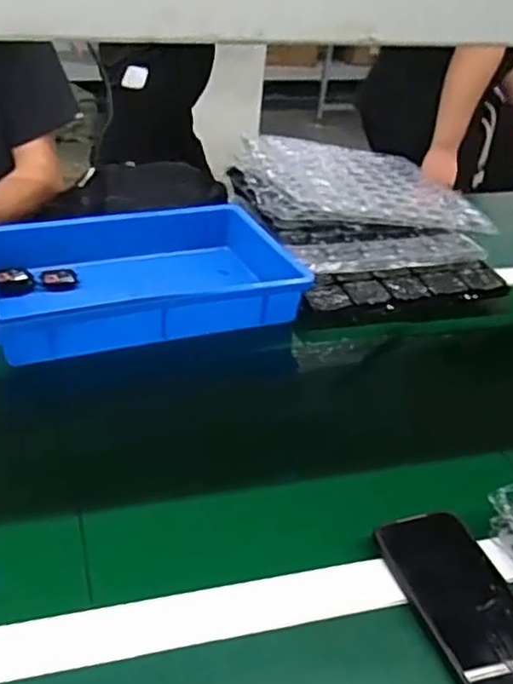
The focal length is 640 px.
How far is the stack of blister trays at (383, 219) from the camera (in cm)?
91.2
